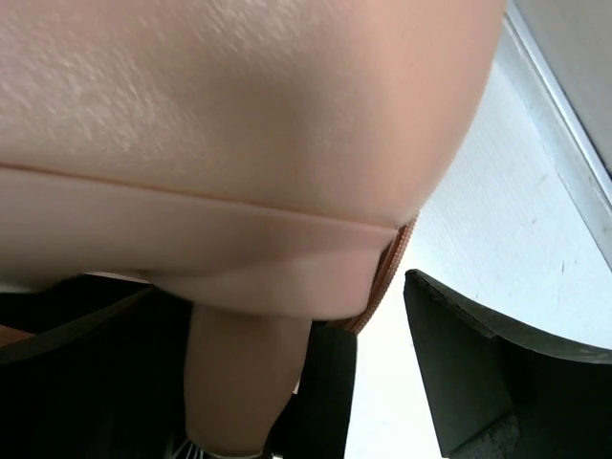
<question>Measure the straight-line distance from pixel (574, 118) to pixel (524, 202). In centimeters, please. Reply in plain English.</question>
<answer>A straight line from pixel (574, 118) to pixel (524, 202) would be 8.4cm long.</answer>
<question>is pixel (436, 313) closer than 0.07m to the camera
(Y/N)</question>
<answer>N</answer>
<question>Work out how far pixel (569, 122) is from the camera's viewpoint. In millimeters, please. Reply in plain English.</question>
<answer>Pixel (569, 122) has a depth from the camera of 303mm.</answer>
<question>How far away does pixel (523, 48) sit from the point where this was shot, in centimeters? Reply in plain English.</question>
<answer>In camera coordinates, pixel (523, 48) has a depth of 29.5cm.</answer>
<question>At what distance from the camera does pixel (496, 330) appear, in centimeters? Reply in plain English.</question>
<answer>Pixel (496, 330) lies at roughly 8.6cm from the camera.</answer>
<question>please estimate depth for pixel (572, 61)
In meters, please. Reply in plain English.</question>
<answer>From the lens, pixel (572, 61) is about 0.283m away.</answer>
